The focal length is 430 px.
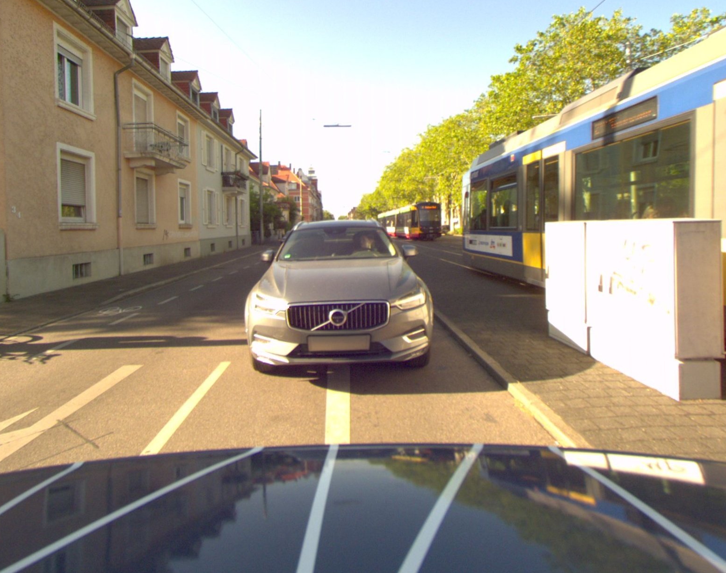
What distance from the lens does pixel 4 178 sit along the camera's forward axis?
28.1ft

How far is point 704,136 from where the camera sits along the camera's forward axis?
4354mm

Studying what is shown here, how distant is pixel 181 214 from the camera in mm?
19244

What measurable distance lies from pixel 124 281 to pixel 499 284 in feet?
36.3

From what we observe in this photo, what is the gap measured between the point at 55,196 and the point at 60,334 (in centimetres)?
510

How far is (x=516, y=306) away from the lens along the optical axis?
8144mm

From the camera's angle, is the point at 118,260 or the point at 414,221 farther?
the point at 414,221

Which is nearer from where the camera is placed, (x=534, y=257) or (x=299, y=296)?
(x=299, y=296)

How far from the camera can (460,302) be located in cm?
878

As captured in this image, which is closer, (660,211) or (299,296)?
(299,296)

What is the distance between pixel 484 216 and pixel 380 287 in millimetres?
7049

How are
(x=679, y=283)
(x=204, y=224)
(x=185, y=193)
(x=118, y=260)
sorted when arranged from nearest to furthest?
(x=679, y=283), (x=118, y=260), (x=185, y=193), (x=204, y=224)

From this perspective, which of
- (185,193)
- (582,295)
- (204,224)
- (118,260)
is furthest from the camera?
(204,224)

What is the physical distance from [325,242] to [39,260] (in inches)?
332

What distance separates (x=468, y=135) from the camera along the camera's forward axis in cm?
4204

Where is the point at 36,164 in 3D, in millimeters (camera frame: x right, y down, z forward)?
(-7923, -2915, 9460)

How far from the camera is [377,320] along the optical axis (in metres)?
3.84

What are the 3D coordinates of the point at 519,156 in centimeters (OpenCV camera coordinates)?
(305, -259, 840)

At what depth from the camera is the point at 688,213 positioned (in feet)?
15.0

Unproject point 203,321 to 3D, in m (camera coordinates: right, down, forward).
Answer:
(-3.01, 0.63, 7.90)

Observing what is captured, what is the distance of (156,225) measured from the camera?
16.2 metres

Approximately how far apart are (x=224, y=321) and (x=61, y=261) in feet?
19.7

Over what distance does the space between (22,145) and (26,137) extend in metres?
0.25
